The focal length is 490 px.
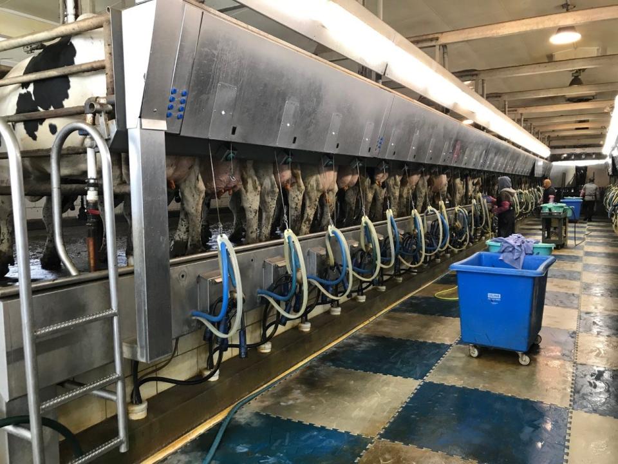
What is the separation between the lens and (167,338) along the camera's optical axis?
2561 mm

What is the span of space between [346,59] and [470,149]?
3.18 m

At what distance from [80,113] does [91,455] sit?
155 centimetres

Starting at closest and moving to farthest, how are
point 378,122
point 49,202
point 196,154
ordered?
point 196,154
point 49,202
point 378,122

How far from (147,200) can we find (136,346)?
733 mm

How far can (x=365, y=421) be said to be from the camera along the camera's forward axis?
300cm

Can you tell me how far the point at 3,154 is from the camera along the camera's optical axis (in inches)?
118

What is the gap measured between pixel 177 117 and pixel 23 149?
46.9 inches

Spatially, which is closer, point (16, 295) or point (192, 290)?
point (16, 295)

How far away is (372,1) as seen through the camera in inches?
237

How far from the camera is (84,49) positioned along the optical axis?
9.02ft

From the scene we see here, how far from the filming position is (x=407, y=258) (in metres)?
6.70

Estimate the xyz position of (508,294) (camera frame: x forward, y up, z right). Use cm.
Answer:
(380, -48, 154)

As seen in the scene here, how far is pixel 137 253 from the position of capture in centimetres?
240

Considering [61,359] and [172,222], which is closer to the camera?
[61,359]

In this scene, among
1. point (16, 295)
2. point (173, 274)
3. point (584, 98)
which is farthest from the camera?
point (584, 98)

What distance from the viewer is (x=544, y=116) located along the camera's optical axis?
16766 millimetres

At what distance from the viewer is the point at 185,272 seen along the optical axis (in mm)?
2830

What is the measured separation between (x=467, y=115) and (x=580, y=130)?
15994 millimetres

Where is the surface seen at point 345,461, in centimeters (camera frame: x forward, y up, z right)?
(258, -120, 19)

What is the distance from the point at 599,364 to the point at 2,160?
14.9ft

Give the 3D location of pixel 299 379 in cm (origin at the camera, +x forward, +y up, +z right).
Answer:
(365, -110, -7)

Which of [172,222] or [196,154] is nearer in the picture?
[196,154]
